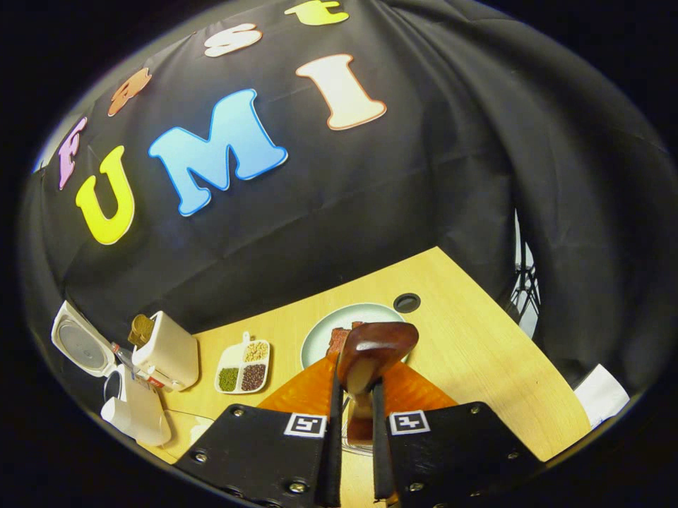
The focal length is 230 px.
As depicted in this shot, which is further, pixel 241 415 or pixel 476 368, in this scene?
pixel 476 368

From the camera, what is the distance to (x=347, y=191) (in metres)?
0.556

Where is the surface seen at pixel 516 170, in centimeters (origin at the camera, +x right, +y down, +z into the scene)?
(42.0, -23.4, 38.6)

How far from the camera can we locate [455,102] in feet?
1.394

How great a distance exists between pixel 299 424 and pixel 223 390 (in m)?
0.444

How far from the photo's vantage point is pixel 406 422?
2.34 inches

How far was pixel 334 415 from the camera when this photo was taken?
7.4 centimetres

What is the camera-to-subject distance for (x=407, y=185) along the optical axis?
556 millimetres

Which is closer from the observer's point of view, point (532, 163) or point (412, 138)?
point (532, 163)

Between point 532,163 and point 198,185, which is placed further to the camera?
point 198,185

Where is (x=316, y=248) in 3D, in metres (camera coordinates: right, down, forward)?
(-0.062, -0.016, 0.611)

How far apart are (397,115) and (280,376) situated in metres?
0.729

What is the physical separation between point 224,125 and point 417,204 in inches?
22.64

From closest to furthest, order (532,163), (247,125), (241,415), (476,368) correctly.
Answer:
(241,415)
(476,368)
(532,163)
(247,125)

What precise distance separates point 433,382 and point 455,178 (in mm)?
560

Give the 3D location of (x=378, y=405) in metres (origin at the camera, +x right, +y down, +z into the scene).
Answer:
(0.016, 0.077, 0.080)

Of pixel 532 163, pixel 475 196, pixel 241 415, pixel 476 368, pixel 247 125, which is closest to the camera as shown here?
pixel 241 415

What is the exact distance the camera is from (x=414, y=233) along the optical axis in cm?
61.4

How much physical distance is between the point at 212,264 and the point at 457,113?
0.841 metres

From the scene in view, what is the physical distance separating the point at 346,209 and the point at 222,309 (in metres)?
0.516

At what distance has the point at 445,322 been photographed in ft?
1.109

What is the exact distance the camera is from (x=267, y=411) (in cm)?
6.8

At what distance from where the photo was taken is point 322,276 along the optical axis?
645 millimetres
